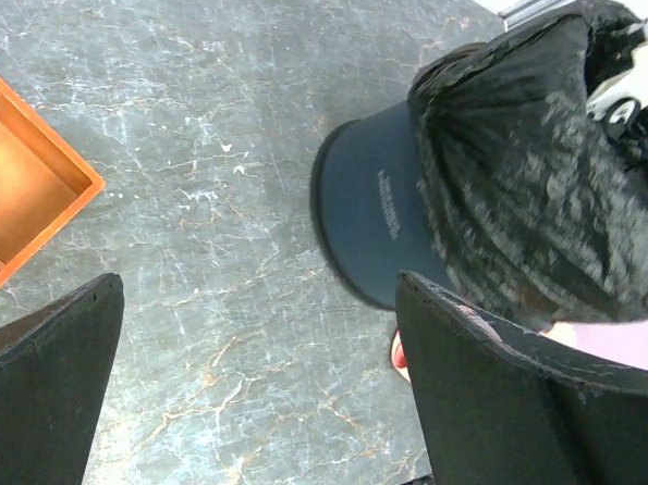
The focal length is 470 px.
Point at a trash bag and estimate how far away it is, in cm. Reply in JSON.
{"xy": [542, 219], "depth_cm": 30.5}
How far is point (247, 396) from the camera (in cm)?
42.2
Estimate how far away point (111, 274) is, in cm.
15.0
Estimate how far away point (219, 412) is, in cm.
40.4
